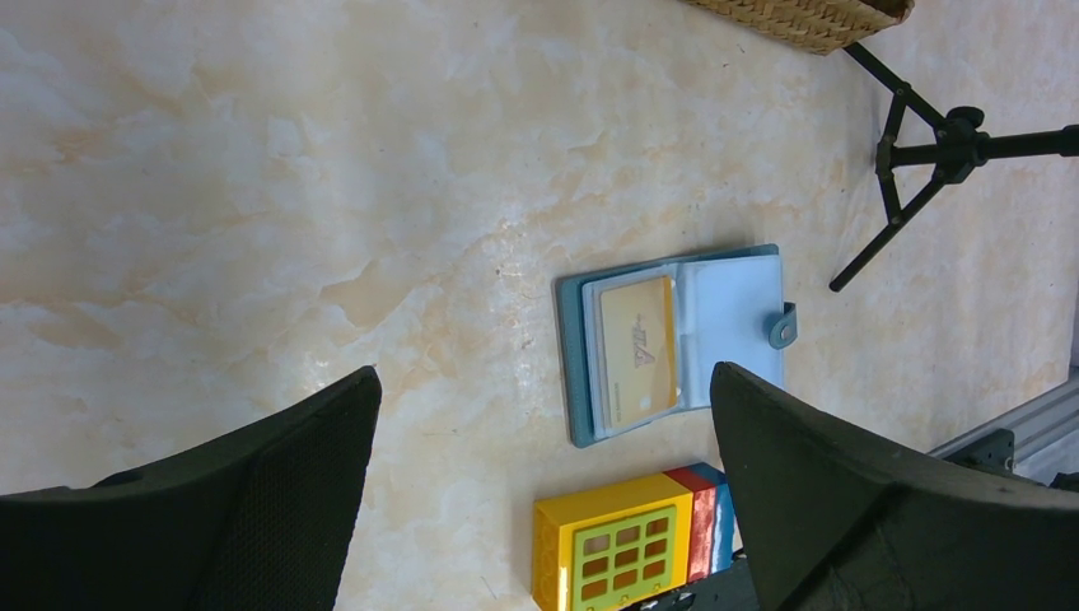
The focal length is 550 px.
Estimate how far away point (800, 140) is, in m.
0.389
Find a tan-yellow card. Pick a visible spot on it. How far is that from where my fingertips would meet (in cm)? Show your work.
Where the fingertips would meet: pixel (548, 377), depth ≈ 14.9 cm
Tan-yellow card: pixel (635, 306), depth ≈ 32.8 cm
Forward = object depth - fingertip depth = 32.8 - 14.9 = 17.9 cm
Right of the fingertips ≈ 5.2 cm
Down from the fingertips ≈ -1.9 cm
Total distance = √(forward² + right² + down²) = √(17.9² + 5.2² + (-1.9)²) = 18.7 cm
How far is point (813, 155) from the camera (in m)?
0.397
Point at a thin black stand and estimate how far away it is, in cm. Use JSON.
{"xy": [965, 147], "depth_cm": 36.3}
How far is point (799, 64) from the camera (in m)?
0.379
